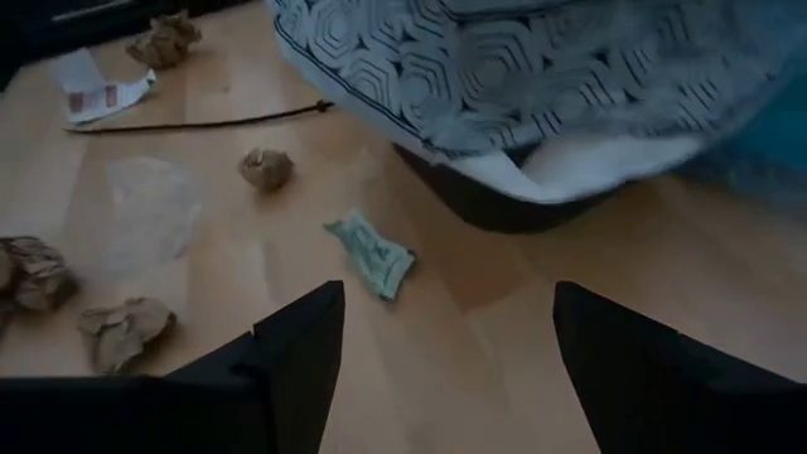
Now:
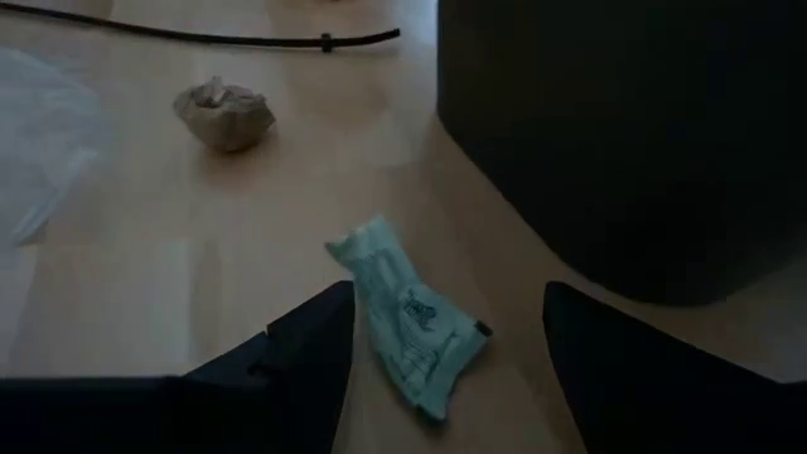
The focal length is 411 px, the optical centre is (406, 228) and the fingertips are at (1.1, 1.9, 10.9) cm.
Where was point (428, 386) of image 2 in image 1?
[385, 285]
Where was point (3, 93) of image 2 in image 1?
[144, 182]
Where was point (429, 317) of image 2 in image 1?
[386, 253]
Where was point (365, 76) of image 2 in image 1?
[348, 123]
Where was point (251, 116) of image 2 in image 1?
[279, 166]
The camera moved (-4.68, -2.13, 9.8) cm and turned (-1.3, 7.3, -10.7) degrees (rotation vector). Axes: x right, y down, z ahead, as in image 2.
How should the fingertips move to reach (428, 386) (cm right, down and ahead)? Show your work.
In image 1: (385, 285)
Lens distortion: small
Without the rotation = (385, 285) rotated by (1.3, -7.3, 10.7) degrees = (323, 267)
Disparity in y = 267 − 386 = -119 px
Pixels from centre = 267 − 228 = 39 px
Depth = (focal length × move down − pixels from centre × move ahead) / disparity = (411 × (-2.13) − 39 × 9.8) / (-119) = (-875.43 − 382.2) / (-119) = -1257.63 / (-119) = 10.6 cm
Right of the camera = (x − centre x) × depth / focal length = (428 − 406) × 10.6 / 411 = 0.6 cm
Down from the camera = (y − centre y) × depth / focal length = (386 − 228) × 10.6 / 411 = 4.1 cm
From the fingertips = (right, down, depth) − fingertips = (0.6, 4.1, 10.6) − (1.1, 1.9, 10.9) = (-0.5, 2.2, -0.3) cm
If I closed now, would that point be between the fingertips? no
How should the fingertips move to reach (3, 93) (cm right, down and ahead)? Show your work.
In image 1: (144, 182)
Lens distortion: small
Without the rotation = (144, 182) rotated by (1.3, -7.3, 10.7) degrees = (78, 110)
Disparity in x = 78 − 3 = 75 px
Pixels from centre = 78 − 406 = -328 px
Depth = (focal length × move right − pixels from centre × move ahead) / disparity = (411 × (-4.68) − (-328) × 9.8) / 75 = (-1923.48 − (-3214.4)) / 75 = 1290.92 / 75 = 17.2 cm
Right of the camera ≈ -17.1 cm
Down from the camera ≈ -5.7 cm
From the fingertips = (right, down, depth) − fingertips = (-17.1, -5.7, 17.2) − (1.1, 1.9, 10.9) = (-18.2, -7.6, 6.3) cm
If I closed now, would that point be between the fingertips? no
